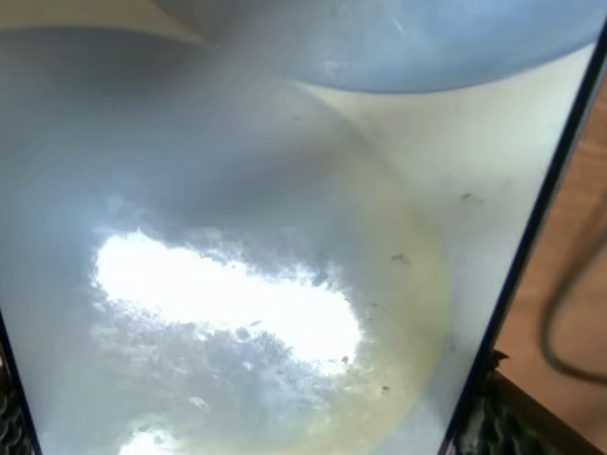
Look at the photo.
farther from camera (the surface at (x=543, y=271) vs the surface at (x=421, y=101)): The surface at (x=543, y=271)
the surface at (x=76, y=454) vs the surface at (x=540, y=343) farther: The surface at (x=540, y=343)
estimated 3D distance, the surface at (x=421, y=101) to the surface at (x=258, y=218): 2.4cm
the surface at (x=553, y=431) observed depth: 7.6cm
the surface at (x=258, y=218) camera depth: 7.0cm
dist the surface at (x=540, y=343) to the surface at (x=543, y=271): 6.3cm
distance camera to the surface at (x=55, y=337): 7.6cm
3D distance between the surface at (x=76, y=454) and the surface at (x=553, y=431): 7.5cm
